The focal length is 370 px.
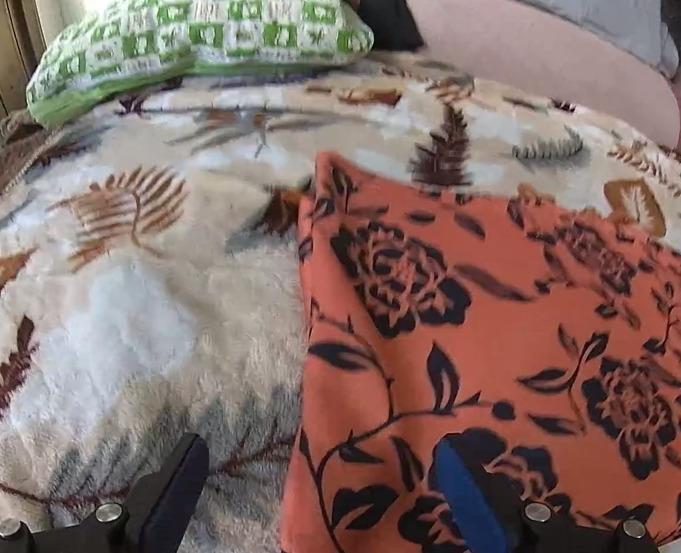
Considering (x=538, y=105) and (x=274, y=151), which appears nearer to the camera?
(x=274, y=151)

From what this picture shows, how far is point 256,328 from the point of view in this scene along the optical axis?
7.54 inches

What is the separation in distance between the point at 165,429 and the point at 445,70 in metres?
0.629

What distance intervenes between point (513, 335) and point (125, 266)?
226 mm

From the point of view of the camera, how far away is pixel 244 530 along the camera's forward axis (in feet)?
0.401

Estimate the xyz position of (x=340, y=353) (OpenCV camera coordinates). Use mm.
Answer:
(0, 33, 155)

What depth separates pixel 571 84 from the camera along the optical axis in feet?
1.705

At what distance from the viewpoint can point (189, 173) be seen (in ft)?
0.966

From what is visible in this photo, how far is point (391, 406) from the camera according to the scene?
0.474ft

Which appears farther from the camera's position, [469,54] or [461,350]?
[469,54]

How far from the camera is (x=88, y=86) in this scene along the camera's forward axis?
1.224 feet

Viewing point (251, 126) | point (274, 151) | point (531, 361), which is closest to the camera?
point (531, 361)

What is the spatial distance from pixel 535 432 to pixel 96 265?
271 mm

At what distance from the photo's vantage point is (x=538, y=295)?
0.645 feet

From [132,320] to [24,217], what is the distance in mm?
246

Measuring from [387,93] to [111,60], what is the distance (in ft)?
1.210

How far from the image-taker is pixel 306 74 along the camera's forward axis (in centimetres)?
49.8

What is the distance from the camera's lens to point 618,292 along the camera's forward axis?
210mm

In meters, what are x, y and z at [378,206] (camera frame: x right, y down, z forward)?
(0.024, -0.046, 0.236)

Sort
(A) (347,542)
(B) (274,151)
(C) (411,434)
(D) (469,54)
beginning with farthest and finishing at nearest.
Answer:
(D) (469,54) > (B) (274,151) > (C) (411,434) > (A) (347,542)

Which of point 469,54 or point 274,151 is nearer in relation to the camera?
point 274,151

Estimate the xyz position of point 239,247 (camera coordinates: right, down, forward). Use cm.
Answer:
(-6.6, -2.0, 23.6)

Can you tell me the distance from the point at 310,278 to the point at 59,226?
252 mm
